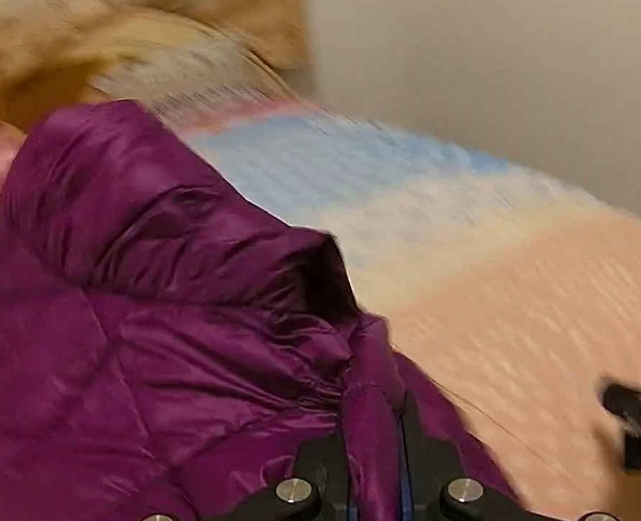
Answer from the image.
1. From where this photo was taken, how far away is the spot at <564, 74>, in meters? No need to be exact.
Seen from the camera, the spot at <564, 74> lies at a depth of 1.3 m.
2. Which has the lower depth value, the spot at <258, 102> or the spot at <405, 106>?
Of the spot at <258, 102> and the spot at <405, 106>, the shallower in depth is the spot at <258, 102>.
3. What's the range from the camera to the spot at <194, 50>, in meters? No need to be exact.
Looking through the camera, the spot at <194, 50> is about 1.5 m away.
